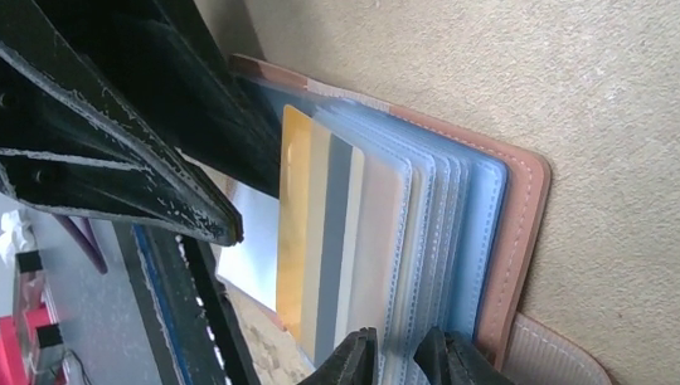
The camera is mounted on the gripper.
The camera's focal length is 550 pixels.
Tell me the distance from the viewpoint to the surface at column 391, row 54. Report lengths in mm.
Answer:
166
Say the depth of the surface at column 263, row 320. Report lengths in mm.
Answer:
266
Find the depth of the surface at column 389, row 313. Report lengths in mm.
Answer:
145
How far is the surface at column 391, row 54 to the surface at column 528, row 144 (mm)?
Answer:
56
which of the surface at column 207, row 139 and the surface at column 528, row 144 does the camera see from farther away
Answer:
surface at column 207, row 139
